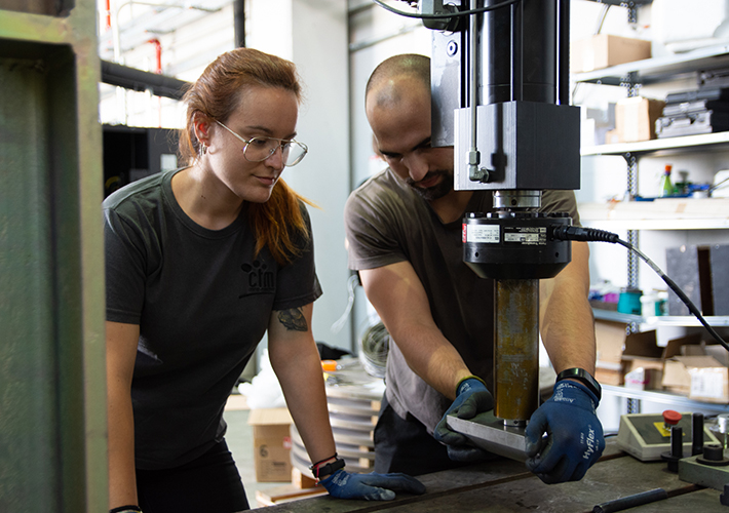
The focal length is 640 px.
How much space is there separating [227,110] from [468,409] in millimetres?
695

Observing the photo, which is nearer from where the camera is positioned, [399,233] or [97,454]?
[97,454]

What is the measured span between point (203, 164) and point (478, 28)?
63 cm

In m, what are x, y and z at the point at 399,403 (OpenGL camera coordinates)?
(0.09, -0.35, -1.54)

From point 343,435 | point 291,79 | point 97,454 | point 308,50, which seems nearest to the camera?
point 97,454

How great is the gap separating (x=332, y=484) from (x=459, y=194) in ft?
2.20

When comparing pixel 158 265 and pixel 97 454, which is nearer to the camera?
pixel 97 454

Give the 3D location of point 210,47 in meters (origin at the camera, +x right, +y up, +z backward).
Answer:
(-1.28, 1.74, -5.34)

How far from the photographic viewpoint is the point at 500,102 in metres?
0.79

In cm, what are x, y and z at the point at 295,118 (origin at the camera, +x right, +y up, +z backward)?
(-13, 27, -125)

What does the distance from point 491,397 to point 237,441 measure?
3.07 m

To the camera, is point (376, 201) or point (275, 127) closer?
point (275, 127)

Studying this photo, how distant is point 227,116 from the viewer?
120cm

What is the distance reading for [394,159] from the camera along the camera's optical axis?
1302mm

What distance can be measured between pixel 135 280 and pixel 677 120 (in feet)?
7.62

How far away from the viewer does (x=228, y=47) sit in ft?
17.0

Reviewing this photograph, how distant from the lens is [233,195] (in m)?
1.26

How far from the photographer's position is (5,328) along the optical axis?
466 millimetres

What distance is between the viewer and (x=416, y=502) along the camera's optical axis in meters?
1.07

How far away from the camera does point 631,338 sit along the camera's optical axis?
283cm

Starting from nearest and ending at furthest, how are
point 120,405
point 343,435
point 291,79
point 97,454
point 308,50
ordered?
point 97,454 → point 120,405 → point 291,79 → point 343,435 → point 308,50

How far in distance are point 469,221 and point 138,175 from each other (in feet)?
8.19

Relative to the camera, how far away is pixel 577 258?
4.45 feet
